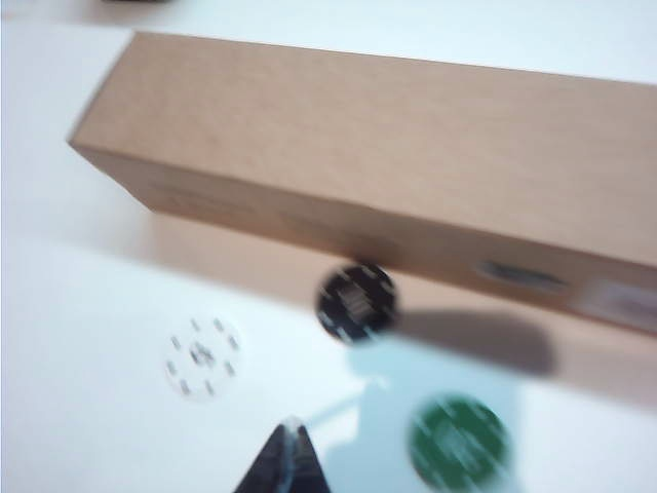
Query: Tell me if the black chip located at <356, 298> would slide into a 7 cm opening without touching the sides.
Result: yes
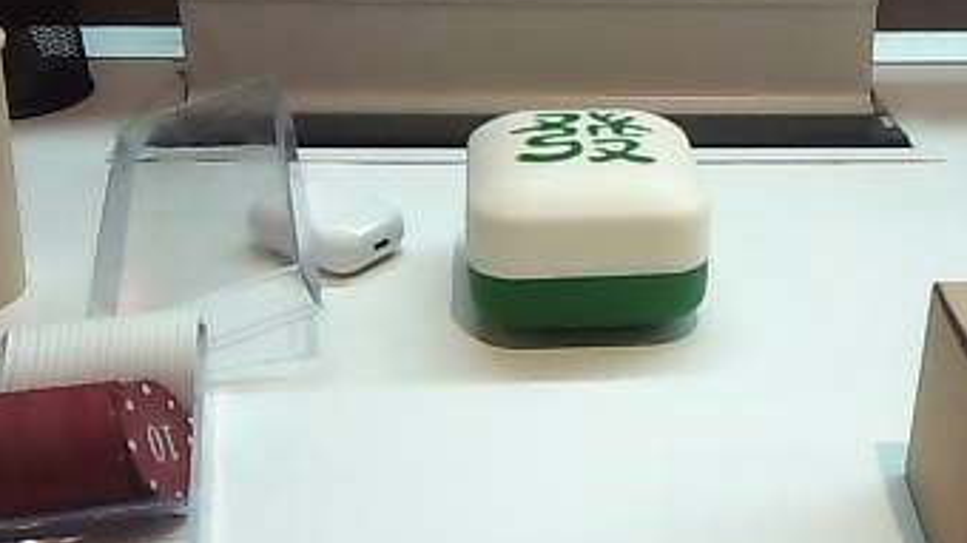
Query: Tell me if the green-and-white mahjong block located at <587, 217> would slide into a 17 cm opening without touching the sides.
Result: yes
